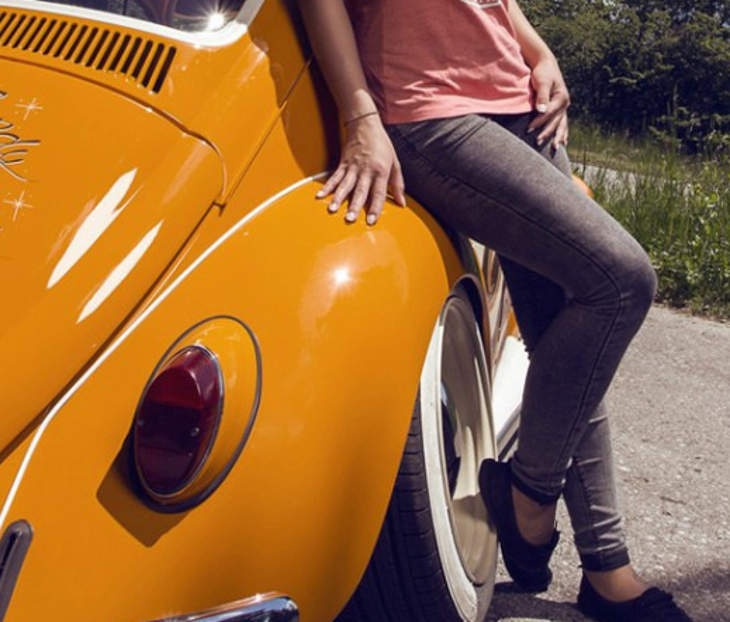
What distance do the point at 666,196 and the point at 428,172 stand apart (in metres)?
4.80

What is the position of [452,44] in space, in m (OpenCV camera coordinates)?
(0.18, -0.53, 2.46)

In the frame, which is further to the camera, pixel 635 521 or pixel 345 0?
pixel 635 521

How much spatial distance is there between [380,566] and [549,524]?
52cm

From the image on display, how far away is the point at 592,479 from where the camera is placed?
2.70 metres

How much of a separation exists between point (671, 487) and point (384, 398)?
1824 mm

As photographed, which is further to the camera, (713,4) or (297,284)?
(713,4)

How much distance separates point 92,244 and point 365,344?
0.49 m

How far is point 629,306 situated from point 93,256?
1039 mm

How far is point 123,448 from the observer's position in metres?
1.95

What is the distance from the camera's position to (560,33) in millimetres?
45793

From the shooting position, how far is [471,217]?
2456 millimetres

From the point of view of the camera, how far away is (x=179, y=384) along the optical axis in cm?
193

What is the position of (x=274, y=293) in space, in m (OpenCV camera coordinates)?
(-0.15, -0.03, 2.13)

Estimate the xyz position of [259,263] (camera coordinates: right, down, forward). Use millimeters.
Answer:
(-184, -83, 2178)

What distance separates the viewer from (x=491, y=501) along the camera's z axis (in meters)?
2.72

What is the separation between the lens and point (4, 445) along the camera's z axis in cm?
192

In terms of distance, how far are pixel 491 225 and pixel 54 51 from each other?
0.92 meters

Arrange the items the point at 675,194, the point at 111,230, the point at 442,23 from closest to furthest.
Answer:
the point at 111,230 → the point at 442,23 → the point at 675,194

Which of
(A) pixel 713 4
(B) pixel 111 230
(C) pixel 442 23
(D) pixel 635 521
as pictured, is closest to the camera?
(B) pixel 111 230

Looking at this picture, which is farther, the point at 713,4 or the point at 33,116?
the point at 713,4

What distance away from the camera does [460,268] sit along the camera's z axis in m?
2.56

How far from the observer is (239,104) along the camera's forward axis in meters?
2.36
